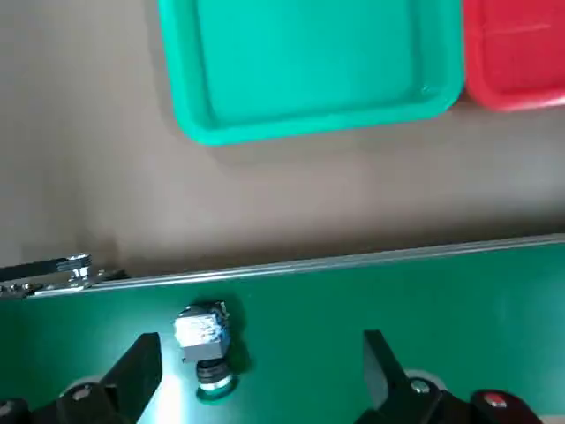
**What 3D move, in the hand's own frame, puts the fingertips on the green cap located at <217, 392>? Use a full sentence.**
Shift 4.9 centimeters to the left, 11.6 centimeters down and 12.6 centimeters forward.

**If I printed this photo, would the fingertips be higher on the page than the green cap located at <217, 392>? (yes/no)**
Yes.

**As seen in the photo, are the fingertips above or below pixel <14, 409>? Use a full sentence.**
In the photo, the fingertips are above pixel <14, 409>.

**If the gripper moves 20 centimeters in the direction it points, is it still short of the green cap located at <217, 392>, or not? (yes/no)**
no

